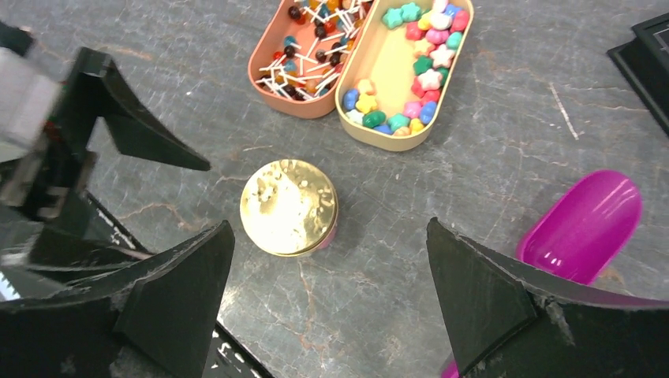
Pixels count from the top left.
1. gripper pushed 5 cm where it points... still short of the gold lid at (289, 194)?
Yes.
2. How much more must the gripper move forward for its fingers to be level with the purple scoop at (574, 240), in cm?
About 6.8 cm, forward only.
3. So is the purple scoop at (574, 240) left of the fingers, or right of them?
Right.
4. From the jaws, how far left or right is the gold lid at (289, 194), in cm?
3.5 cm to the left, approximately.
